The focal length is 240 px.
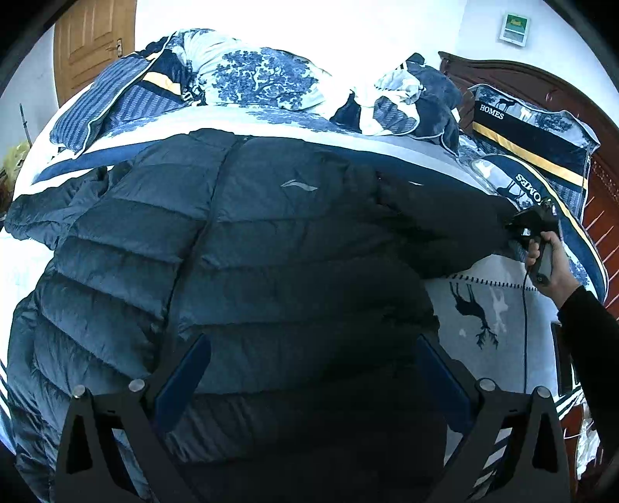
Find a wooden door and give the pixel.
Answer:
[91,43]

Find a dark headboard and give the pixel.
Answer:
(542, 83)

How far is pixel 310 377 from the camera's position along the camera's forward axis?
0.583 feet

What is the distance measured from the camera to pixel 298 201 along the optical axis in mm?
285

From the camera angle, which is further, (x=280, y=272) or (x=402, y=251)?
(x=402, y=251)

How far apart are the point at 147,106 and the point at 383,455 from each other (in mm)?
962

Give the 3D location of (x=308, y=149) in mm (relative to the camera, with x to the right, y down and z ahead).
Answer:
(-2, -188, 352)

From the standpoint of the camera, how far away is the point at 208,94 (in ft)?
1.87

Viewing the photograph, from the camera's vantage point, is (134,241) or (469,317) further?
(469,317)

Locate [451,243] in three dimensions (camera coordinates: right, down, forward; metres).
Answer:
(0.208, -0.032, 0.304)

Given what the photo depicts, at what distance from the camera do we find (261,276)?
219 millimetres

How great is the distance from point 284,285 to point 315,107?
58.7cm

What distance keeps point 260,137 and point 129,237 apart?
0.26m

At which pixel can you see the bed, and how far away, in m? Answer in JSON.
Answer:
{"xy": [503, 329], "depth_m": 0.263}

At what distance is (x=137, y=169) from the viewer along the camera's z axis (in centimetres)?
28.7

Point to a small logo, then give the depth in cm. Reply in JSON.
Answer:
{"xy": [300, 185], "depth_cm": 30.2}

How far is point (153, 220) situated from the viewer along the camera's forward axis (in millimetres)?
230

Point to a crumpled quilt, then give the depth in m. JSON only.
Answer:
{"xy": [255, 77], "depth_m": 0.517}

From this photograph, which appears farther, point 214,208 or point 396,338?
point 214,208

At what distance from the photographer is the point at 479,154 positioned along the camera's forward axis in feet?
2.38

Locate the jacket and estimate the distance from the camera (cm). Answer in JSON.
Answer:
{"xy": [240, 248], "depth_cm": 23.4}

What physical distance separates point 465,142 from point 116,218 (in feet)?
3.92

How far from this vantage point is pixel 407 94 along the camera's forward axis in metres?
0.50
